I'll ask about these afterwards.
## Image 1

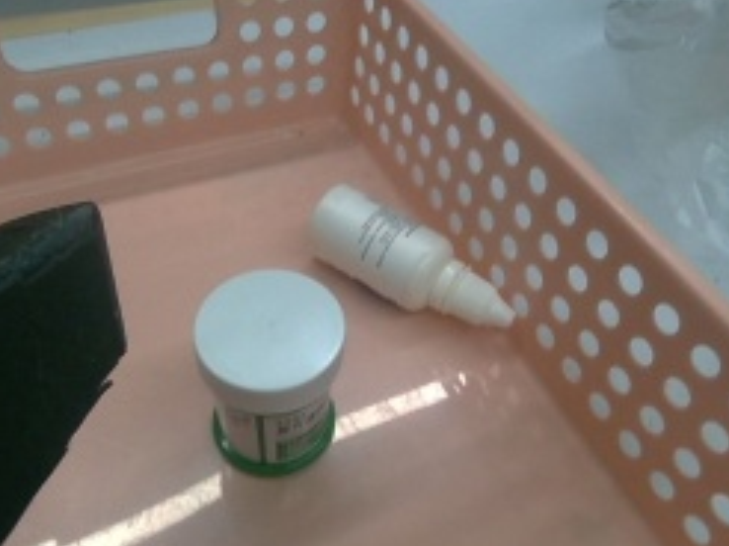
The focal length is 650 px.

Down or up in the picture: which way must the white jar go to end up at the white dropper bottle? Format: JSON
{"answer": "up"}

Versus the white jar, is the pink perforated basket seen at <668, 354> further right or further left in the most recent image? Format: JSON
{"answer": "right"}

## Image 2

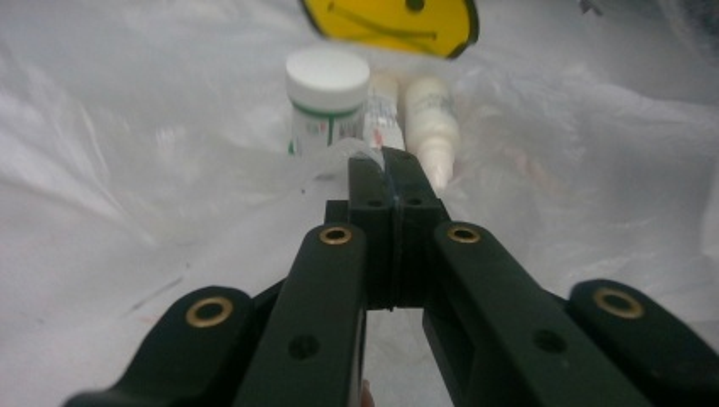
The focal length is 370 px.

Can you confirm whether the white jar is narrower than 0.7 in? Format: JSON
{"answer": false}

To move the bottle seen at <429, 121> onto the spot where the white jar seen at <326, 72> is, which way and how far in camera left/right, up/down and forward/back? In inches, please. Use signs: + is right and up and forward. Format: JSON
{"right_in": -2.4, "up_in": 0.6, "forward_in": -1.8}

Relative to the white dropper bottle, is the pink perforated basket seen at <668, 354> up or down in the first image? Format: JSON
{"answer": "down"}

